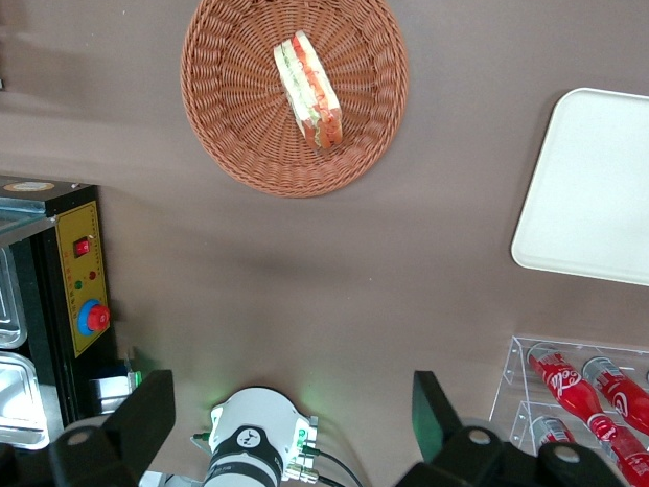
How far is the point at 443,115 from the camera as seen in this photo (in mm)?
572

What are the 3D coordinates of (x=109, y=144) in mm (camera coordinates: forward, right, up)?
(622, -330, 152)

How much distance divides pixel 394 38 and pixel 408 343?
475mm

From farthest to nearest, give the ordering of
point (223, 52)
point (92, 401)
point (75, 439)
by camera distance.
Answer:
point (92, 401) > point (223, 52) > point (75, 439)

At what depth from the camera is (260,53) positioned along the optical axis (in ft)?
1.812

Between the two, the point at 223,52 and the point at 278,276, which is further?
the point at 278,276

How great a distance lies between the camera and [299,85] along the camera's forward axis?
483mm

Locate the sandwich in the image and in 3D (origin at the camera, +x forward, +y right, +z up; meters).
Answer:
(308, 88), at (0.476, -0.018, 0.182)

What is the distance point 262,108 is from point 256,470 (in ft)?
1.734

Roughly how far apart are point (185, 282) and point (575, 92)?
2.152ft

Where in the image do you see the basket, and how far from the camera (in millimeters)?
(229, 115), 582 millimeters

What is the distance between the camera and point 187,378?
76.2cm

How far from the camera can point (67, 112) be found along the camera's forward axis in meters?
0.609

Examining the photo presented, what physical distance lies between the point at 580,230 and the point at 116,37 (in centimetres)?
73.4

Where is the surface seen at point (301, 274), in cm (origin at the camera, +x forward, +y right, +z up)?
(67.2, -3.8, -5.1)

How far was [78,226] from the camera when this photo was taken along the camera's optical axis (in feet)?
1.967

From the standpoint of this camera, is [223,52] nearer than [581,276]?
Yes

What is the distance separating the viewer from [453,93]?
0.561 m

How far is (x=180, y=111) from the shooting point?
1.958 ft
